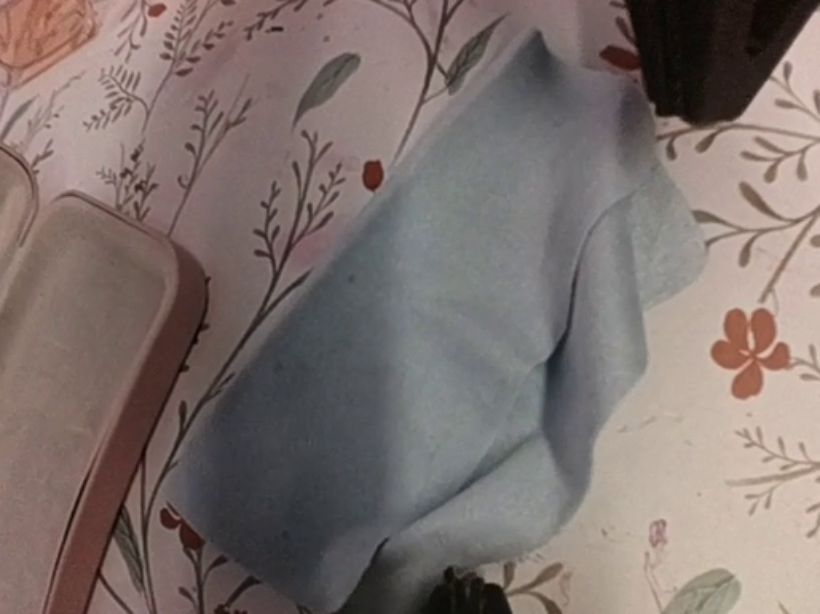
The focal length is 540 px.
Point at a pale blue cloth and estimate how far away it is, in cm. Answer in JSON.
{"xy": [404, 434], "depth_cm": 10.6}
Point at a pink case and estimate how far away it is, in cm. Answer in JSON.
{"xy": [82, 305], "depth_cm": 12.5}
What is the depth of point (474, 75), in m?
0.128
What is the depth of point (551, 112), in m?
0.119
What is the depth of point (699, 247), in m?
0.110
